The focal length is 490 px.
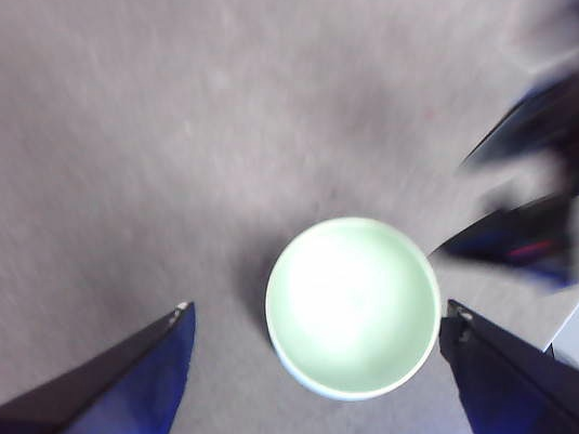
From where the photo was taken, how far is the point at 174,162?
0.52m

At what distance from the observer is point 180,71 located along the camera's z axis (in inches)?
22.51

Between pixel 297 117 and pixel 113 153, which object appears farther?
pixel 297 117

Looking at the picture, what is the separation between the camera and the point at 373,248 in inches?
17.78

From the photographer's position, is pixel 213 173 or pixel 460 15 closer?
pixel 213 173

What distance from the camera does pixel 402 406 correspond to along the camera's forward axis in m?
0.10

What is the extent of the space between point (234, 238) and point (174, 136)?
135mm

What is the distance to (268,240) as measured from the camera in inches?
19.28

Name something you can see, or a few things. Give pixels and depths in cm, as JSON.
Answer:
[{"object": "table", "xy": [182, 121], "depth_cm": 54.3}]

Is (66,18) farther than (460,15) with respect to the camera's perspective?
No

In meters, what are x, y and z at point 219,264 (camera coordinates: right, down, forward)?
(-0.067, 0.046, 0.475)

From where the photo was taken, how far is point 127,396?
81 millimetres

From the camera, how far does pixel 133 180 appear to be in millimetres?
508

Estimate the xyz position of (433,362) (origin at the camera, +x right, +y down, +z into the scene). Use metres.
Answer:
(0.028, 0.028, 0.094)

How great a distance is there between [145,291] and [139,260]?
0.03 metres

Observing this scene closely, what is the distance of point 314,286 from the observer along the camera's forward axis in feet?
1.53

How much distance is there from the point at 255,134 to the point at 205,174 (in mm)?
74

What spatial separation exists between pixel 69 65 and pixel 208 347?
35.2 cm
